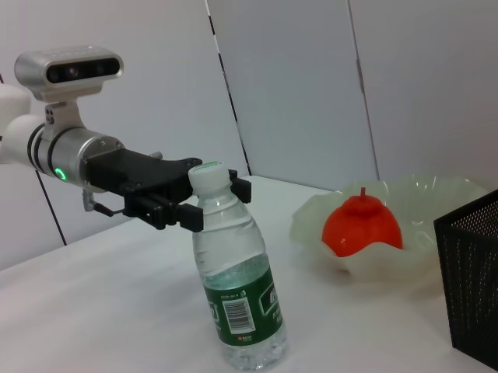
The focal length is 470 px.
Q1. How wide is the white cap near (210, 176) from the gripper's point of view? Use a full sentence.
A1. To fit around the white cap near (210, 176), the fingers should spread 3 cm.

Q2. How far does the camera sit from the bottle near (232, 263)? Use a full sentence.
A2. The bottle near (232, 263) has a depth from the camera of 38 cm.

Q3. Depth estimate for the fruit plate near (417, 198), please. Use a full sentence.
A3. Seen from the camera, the fruit plate near (417, 198) lies at a depth of 60 cm.

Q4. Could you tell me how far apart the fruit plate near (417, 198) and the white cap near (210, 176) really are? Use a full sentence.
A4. The fruit plate near (417, 198) and the white cap near (210, 176) are 33 cm apart.

